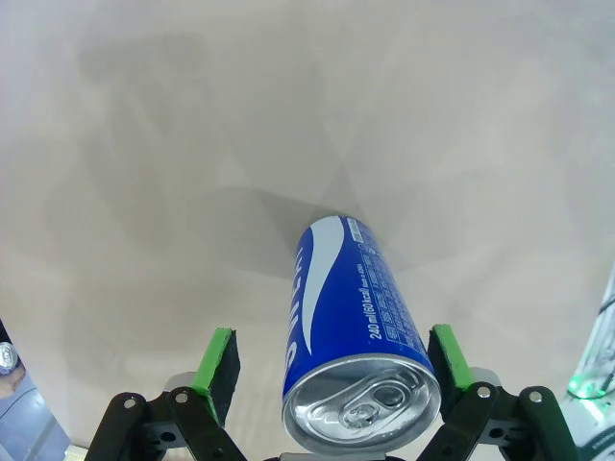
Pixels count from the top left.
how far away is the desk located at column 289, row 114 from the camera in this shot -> 7.6 inches
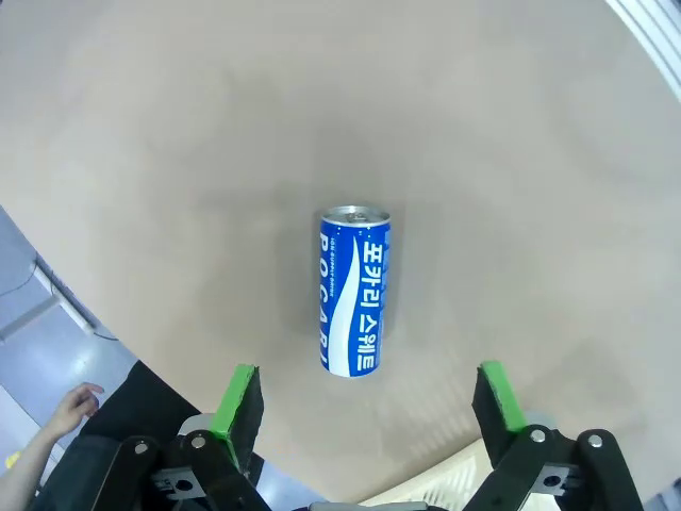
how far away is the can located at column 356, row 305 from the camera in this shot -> 10.9 inches
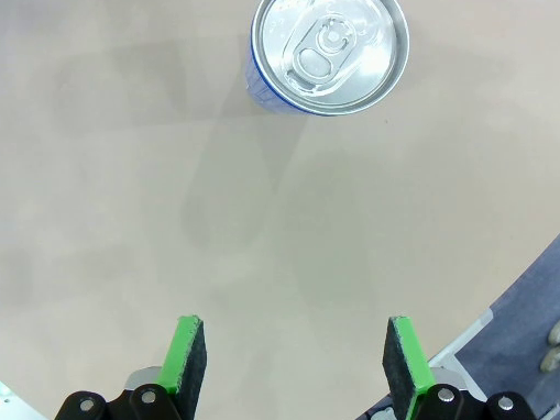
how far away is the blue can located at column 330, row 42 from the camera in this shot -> 4.8 inches
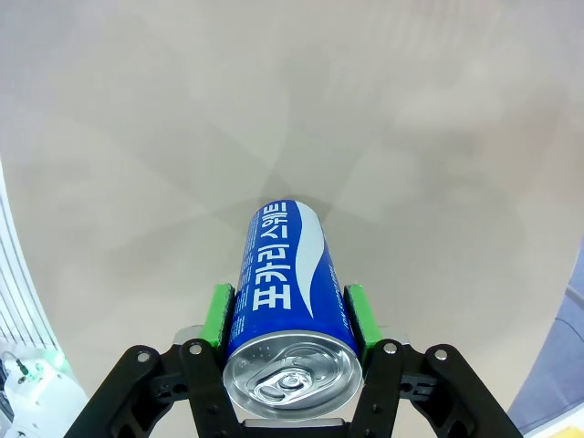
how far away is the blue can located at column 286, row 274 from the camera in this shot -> 5.0 inches
